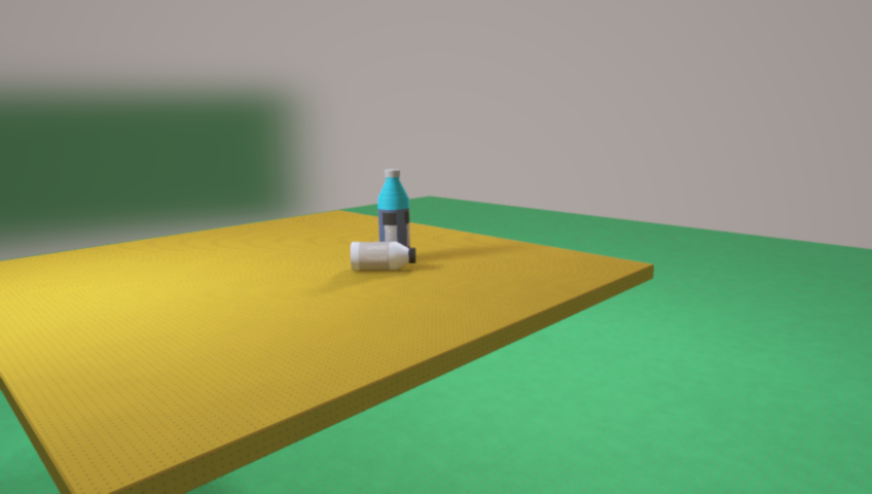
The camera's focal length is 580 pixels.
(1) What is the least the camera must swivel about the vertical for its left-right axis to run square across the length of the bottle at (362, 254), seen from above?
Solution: 90°.
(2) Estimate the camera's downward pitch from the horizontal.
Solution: 13°.
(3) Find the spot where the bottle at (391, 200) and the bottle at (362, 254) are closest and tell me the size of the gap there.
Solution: 0.009 m.
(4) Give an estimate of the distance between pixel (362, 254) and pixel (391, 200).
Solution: 0.123 m.
